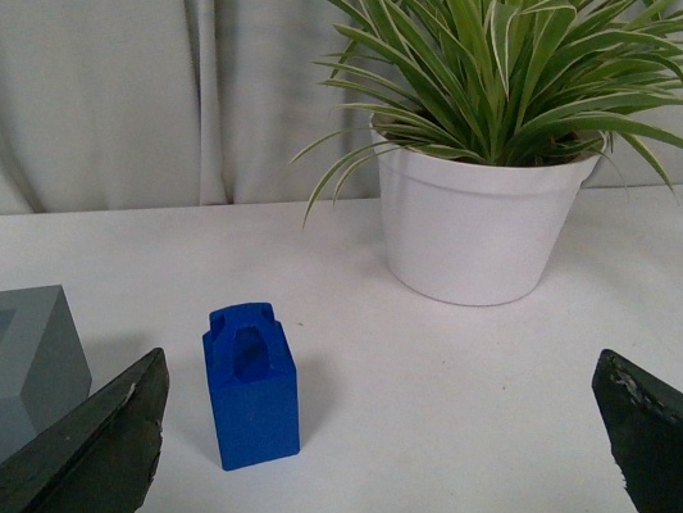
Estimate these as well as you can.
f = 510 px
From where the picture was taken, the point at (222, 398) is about 25.8 centimetres away.
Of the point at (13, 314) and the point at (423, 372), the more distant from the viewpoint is the point at (423, 372).
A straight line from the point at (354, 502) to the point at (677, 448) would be 22.8 centimetres long.
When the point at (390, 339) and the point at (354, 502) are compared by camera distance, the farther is the point at (390, 339).
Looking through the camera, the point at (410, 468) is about 29.6 centimetres away.
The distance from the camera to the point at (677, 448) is 8.0 centimetres.
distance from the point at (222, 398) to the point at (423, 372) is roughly 15.8 centimetres
